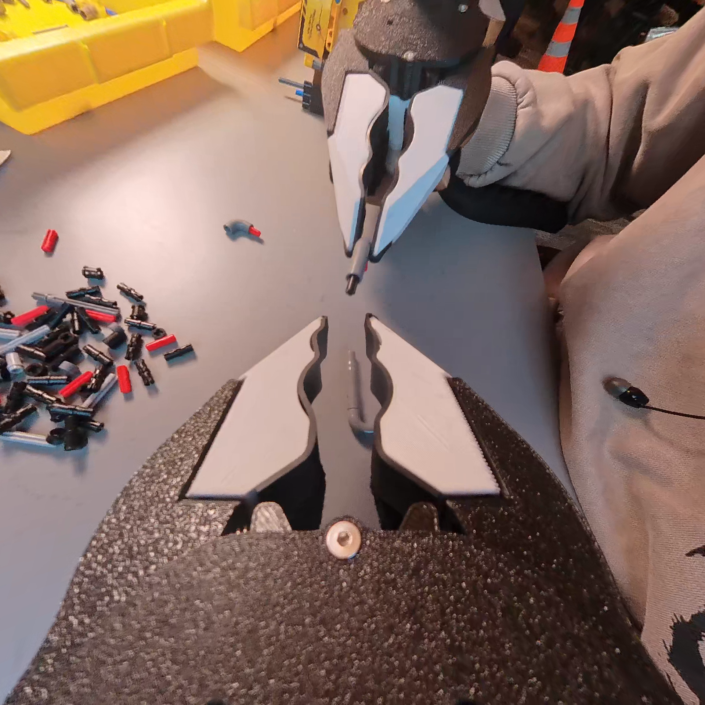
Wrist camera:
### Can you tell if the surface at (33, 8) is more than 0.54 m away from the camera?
No.

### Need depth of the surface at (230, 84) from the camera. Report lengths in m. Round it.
0.31 m.

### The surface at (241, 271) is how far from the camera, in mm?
215 mm.

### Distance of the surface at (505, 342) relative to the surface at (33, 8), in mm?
525 mm.

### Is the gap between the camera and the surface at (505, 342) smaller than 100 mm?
No.

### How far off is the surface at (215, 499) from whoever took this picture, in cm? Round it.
6 cm.

